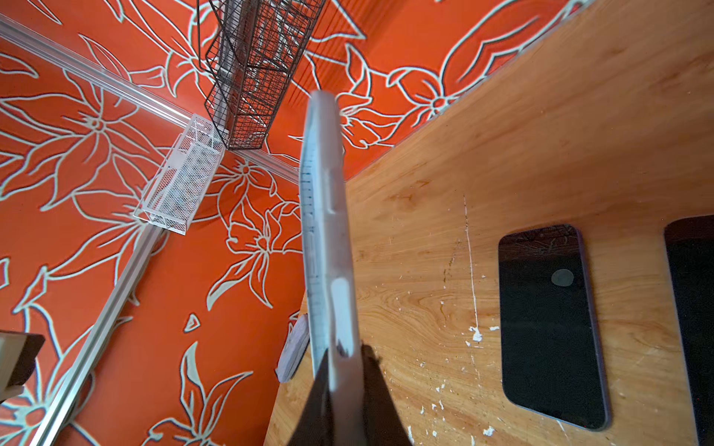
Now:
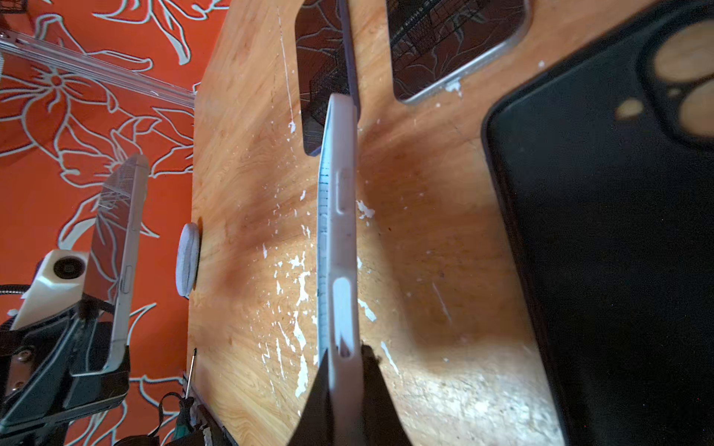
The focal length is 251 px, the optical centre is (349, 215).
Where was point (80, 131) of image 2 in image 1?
[248, 208]
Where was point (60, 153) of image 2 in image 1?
[231, 224]
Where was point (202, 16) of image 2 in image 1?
[364, 146]
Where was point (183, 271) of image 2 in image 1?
[289, 361]
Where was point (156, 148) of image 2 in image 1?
[291, 228]
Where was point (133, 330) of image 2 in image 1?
[229, 394]
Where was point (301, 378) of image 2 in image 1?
out of view
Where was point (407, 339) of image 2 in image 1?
out of view
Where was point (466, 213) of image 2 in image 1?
out of view
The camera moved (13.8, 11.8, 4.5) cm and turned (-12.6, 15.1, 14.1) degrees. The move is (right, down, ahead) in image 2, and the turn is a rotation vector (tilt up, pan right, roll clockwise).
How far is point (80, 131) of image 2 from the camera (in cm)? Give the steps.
Same point in image 1: (248, 208)
Lens distortion: small
Corrected for the turn = (248, 208) rotated by (12.6, -15.1, -14.1) degrees = (151, 185)
Shift in x = 151 − 80 = 71 px
Pixels from centre = 151 − 349 = -198 px
Depth = (focal length × move right − pixels from centre × move ahead) / shift = (251 × 13.8 − (-198) × 4.5) / 71 = (3463.8 − (-891)) / 71 = 4354.8 / 71 = 61.3 cm
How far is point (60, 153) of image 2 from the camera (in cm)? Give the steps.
Same point in image 1: (231, 224)
Lens distortion: small
Corrected for the turn = (231, 224) rotated by (12.6, -15.1, -14.1) degrees = (136, 208)
Shift in x = 136 − 60 = 76 px
Pixels from centre = 136 − 349 = -213 px
Depth = (focal length × move right − pixels from centre × move ahead) / shift = (251 × 13.8 − (-213) × 4.5) / 76 = (3463.8 − (-958.5)) / 76 = 4422.3 / 76 = 58.2 cm
